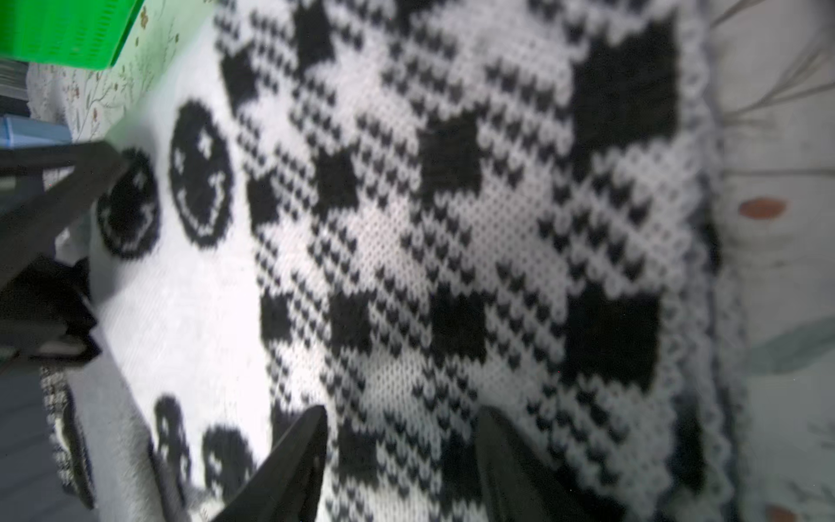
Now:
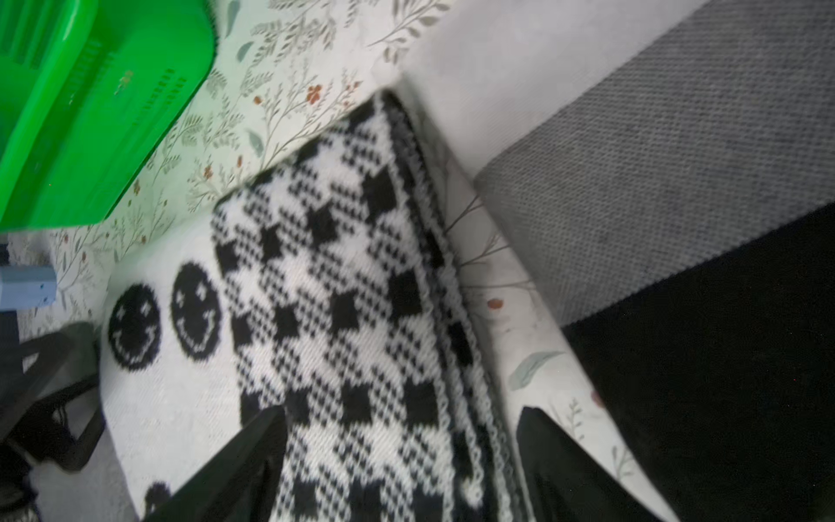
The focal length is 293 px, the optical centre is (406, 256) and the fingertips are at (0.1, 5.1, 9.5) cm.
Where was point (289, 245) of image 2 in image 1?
[348, 29]
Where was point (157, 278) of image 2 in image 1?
[151, 135]
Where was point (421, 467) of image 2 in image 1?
[580, 444]
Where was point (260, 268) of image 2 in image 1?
[292, 88]
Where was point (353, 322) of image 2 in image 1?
[468, 177]
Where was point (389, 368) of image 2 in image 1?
[538, 267]
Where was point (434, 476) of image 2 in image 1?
[611, 469]
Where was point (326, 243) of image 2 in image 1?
[424, 12]
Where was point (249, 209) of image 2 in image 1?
out of view
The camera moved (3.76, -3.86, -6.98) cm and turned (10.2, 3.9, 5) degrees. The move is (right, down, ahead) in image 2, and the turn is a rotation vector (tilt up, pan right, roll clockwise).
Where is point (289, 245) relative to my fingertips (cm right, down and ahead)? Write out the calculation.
In image 1: (348, 29)
Lens distortion: small
Corrected for the turn = (348, 29) rotated by (-10.2, -3.9, -5) degrees = (319, 106)
Disparity in y = 106 − 245 = -139 px
Pixels from centre = 106 − 256 = -150 px
Depth = (focal length × move down − pixels from centre × move ahead) / disparity = (293 × (-3.86) − (-150) × (-6.98)) / (-139) = (-1130.98 − 1047) / (-139) = -2177.98 / (-139) = 15.7 cm
Right of the camera = (x − centre x) × depth / focal length = (289 − 406) × 15.7 / 293 = -6.3 cm
Down from the camera = (y − centre y) × depth / focal length = (245 − 256) × 15.7 / 293 = -0.6 cm
From the fingertips = (right, down, depth) − fingertips = (-6.3, -0.6, 15.7) − (0.1, 5.1, 9.5) = (-6.4, -5.7, 6.2) cm
Between the fingers? no
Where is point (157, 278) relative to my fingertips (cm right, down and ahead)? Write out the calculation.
In image 1: (151, 135)
Lens distortion: small, but non-square pixels can throw off triangulation
Depth by eye ≈ 22.7 cm
Right of the camera = (x − centre x) × depth / focal length = (157 − 406) × 22.7 / 293 = -19.3 cm
Down from the camera = (y − centre y) × depth / focal length = (278 − 256) × 22.7 / 293 = 1.7 cm
From the fingertips = (right, down, depth) − fingertips = (-19.3, 1.7, 22.7) − (0.1, 5.1, 9.5) = (-19.4, -3.4, 13.2) cm
Between the fingers? no
